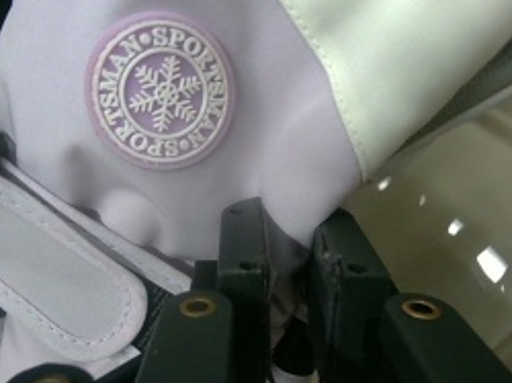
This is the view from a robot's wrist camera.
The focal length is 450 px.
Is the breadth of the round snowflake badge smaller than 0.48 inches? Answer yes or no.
No
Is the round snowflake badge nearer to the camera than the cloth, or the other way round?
The round snowflake badge
